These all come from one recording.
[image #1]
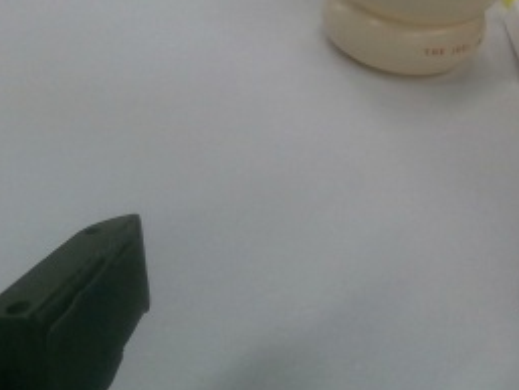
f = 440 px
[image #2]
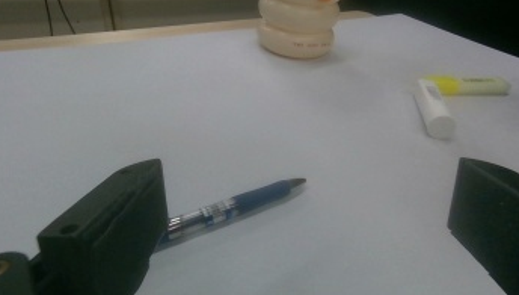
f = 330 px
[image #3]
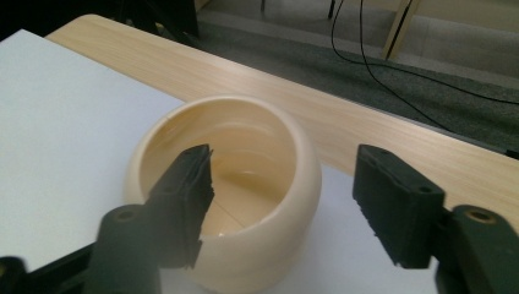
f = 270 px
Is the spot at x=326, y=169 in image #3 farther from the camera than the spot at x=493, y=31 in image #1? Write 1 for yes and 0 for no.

0

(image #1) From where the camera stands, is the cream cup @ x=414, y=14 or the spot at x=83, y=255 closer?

the spot at x=83, y=255

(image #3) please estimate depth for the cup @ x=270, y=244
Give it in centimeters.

approx. 12.0 cm

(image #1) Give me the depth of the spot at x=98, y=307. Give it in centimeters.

approx. 7.2 cm

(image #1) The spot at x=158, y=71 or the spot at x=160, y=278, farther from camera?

the spot at x=158, y=71

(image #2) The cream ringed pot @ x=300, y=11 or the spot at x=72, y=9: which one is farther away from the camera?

the spot at x=72, y=9

